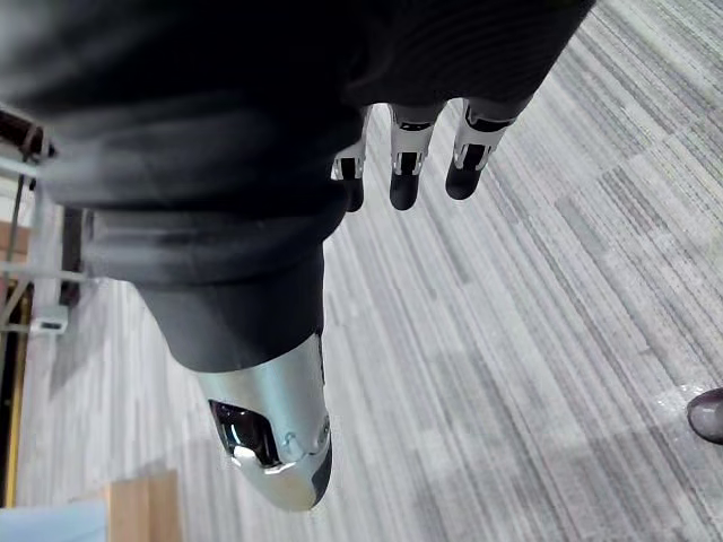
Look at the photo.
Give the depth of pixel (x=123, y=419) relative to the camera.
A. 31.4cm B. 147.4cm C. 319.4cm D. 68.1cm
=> B.
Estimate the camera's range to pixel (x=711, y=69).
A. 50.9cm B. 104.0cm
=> A.
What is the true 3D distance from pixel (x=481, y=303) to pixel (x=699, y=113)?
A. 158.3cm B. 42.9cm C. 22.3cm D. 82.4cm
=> B.
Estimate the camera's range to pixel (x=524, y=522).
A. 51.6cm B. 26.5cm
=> A.
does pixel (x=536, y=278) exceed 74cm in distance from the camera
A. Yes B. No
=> B.
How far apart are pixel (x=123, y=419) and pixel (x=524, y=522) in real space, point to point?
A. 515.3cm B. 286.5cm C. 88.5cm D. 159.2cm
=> D.
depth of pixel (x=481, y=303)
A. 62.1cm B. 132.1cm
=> A.
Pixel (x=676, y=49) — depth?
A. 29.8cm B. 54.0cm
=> B.
